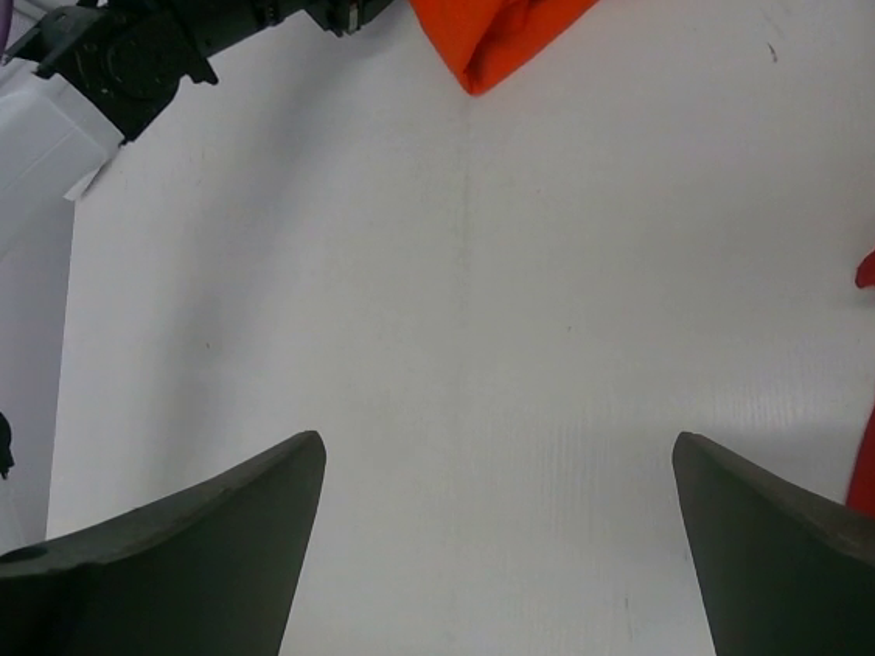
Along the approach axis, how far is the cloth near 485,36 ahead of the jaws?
415 mm
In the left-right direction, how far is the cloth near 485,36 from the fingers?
10 mm left
